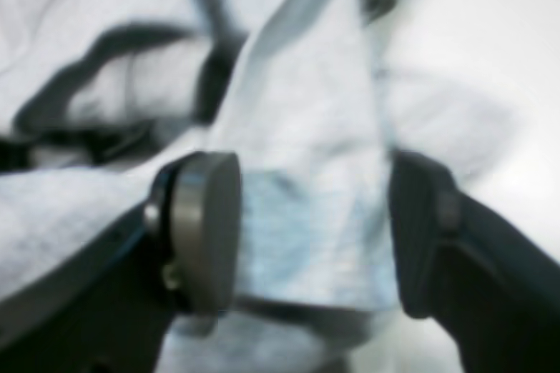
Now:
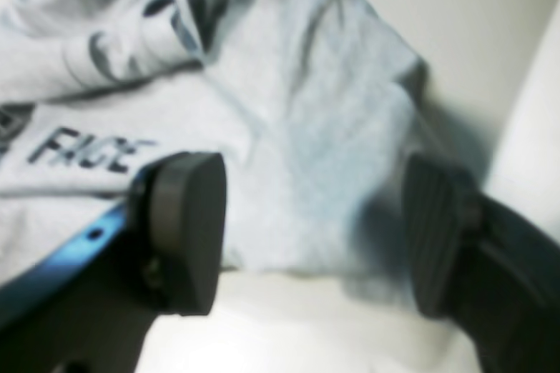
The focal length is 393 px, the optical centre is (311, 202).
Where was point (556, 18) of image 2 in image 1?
out of view
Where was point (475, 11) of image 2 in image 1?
out of view
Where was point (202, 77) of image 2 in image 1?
hidden
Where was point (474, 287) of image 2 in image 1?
on the gripper
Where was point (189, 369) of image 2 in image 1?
out of view
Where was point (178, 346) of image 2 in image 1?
out of view
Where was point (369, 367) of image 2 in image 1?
out of view
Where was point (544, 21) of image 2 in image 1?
out of view
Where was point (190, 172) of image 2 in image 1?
on the gripper
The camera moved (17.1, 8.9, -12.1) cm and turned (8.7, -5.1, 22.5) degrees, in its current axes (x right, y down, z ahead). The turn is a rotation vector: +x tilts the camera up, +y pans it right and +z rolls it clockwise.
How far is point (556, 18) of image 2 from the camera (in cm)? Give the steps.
Match in image 1: out of view, so can't triangulate
Depth by eye ≈ 22.8 cm
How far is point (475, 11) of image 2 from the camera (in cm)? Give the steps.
Match in image 1: out of view, so can't triangulate
Depth by eye ≈ 24.4 cm
